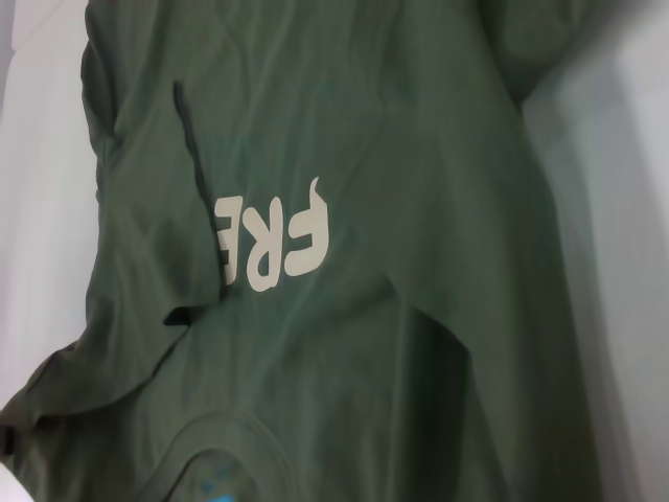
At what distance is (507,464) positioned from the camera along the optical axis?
21.0 centimetres

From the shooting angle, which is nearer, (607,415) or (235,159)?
(607,415)

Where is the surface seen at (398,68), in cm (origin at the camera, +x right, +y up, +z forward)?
(2.6, 8.3, 28.4)

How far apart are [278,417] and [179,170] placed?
0.20 m

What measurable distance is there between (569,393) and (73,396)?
387 mm

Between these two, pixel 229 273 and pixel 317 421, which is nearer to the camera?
pixel 317 421

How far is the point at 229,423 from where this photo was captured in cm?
35.1

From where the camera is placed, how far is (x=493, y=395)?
0.710ft

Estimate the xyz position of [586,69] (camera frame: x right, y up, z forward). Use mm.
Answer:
(86, 65, 224)

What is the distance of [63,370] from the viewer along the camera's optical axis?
0.49 metres

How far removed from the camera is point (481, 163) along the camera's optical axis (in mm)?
235

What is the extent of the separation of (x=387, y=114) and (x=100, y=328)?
0.31 metres

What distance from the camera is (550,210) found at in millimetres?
220

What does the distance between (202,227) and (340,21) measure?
0.504 feet

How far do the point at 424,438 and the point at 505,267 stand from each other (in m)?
0.07

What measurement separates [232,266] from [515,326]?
20.1cm

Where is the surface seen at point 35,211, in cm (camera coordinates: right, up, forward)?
(-34.4, 4.8, 71.9)

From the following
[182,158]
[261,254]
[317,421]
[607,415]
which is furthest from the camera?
[182,158]

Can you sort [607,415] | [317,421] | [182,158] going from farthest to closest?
[182,158]
[317,421]
[607,415]

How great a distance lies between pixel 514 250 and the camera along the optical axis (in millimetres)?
223

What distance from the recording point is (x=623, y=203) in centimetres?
20.9

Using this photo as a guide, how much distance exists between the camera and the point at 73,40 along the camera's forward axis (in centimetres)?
69.4

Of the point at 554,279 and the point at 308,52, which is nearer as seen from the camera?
the point at 554,279
